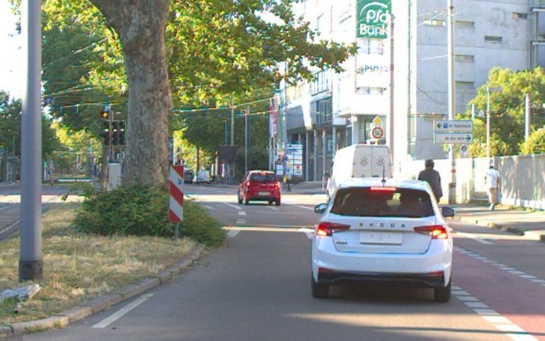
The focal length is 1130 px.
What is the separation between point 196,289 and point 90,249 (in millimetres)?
4794

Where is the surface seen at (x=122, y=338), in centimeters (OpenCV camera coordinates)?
(-134, 143, 1014)

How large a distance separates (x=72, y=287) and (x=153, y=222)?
845cm

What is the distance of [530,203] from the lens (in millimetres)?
41283

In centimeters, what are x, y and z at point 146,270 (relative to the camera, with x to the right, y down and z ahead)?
(-173, 130, 1557)

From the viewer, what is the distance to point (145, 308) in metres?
12.3

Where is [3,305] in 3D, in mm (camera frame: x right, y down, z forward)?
(-2657, 1269, 11313)

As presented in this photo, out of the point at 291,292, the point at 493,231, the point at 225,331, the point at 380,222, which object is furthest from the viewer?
the point at 493,231

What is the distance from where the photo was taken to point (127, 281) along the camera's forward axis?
1407 centimetres

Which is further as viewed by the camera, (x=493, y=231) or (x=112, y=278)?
(x=493, y=231)

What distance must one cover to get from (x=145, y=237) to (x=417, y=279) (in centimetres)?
930

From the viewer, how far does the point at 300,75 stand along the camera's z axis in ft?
108

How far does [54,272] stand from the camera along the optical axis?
1510 centimetres

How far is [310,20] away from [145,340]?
77.0 ft

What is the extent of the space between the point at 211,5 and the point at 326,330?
68.1 ft

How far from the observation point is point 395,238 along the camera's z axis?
42.4 feet

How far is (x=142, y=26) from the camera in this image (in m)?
23.5

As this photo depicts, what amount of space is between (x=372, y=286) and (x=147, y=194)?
34.7 ft

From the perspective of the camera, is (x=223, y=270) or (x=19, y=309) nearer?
(x=19, y=309)

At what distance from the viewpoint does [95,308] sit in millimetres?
11803

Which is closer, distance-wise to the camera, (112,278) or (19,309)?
(19,309)

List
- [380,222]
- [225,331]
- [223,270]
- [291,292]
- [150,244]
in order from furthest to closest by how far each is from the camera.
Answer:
[150,244]
[223,270]
[291,292]
[380,222]
[225,331]

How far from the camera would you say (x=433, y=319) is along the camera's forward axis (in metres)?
11.8
